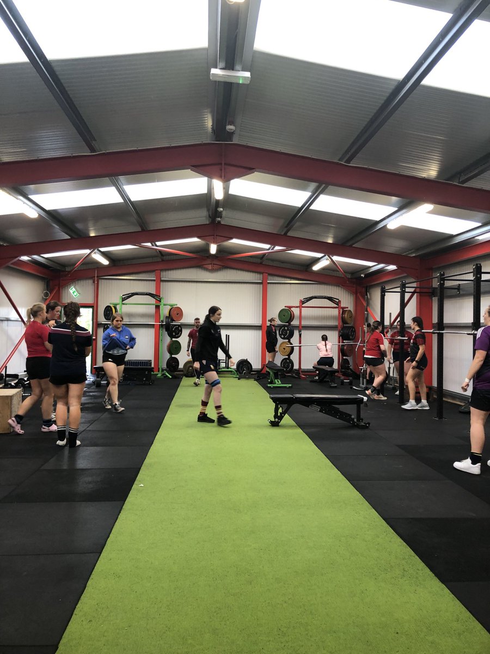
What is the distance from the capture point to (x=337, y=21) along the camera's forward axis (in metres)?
3.01

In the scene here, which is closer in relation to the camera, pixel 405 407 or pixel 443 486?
pixel 443 486

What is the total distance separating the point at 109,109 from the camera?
13.2 feet

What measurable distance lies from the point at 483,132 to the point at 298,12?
2165mm

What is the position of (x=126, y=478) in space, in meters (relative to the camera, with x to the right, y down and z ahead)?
(-0.97, 1.23, 3.28)

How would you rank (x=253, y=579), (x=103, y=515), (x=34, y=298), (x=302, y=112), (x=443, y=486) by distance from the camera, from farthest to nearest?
1. (x=34, y=298)
2. (x=302, y=112)
3. (x=443, y=486)
4. (x=103, y=515)
5. (x=253, y=579)

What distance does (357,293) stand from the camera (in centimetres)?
1151

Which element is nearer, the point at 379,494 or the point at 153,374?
the point at 379,494

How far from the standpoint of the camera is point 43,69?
3.30 metres

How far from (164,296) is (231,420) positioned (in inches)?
291

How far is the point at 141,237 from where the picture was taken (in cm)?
865

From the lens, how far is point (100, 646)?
4.98 feet

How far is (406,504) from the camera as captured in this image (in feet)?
9.32

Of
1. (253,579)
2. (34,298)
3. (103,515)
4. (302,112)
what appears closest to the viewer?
(253,579)

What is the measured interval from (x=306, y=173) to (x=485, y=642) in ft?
15.2

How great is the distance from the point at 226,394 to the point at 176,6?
615 cm

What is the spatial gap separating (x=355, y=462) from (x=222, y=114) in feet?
12.6

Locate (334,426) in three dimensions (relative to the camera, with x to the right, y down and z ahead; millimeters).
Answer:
(1158, 1285, 5223)

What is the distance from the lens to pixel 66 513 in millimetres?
2615

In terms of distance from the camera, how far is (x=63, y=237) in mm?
8297

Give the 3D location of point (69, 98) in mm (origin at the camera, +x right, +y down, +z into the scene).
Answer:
(-1619, -2101, 3725)

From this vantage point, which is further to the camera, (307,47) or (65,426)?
(65,426)

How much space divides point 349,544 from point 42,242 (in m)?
7.91
